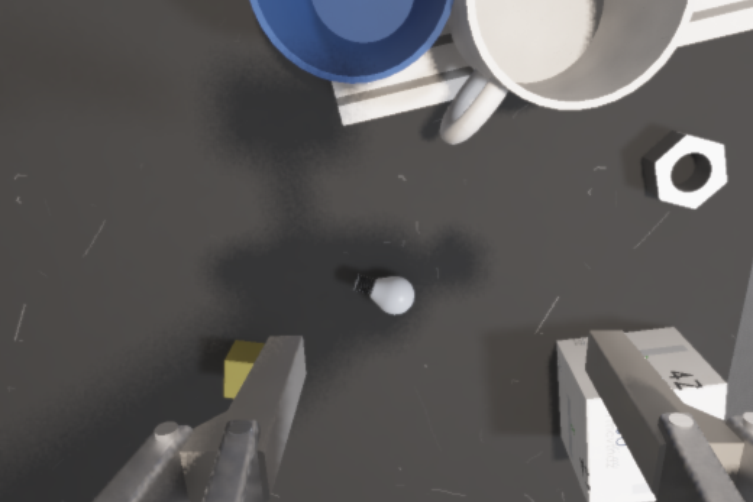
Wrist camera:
Q1. Lateral shift needed to align the end effector with the bulb? A rough figure will do. Tell me briefly.
A1. About 22 mm left, I think.

Q2. I'm aiming for the box located at (x=595, y=428): left or right from here? Tell me briefly.
A2. Right for the box located at (x=595, y=428).

Q3. The block located at (x=239, y=365) sits on which side of the fingers, left or right? Tell me briefly.
A3. Left, no doubt.

